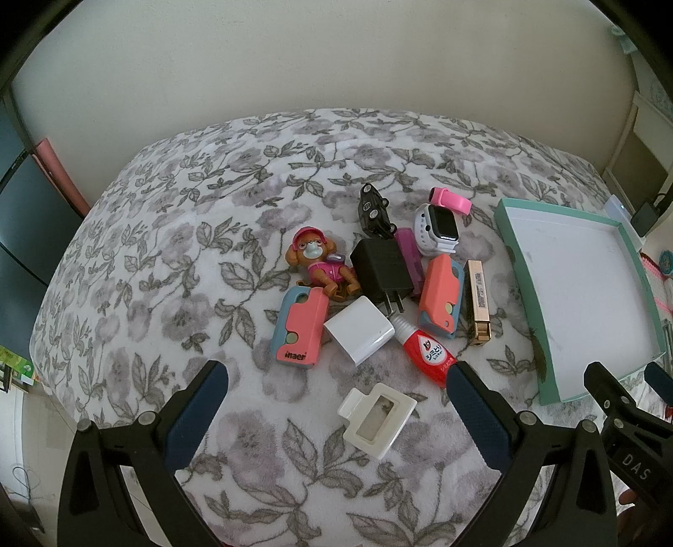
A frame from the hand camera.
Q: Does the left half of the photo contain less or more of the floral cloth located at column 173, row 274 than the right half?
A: more
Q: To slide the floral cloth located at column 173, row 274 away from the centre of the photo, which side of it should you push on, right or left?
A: right
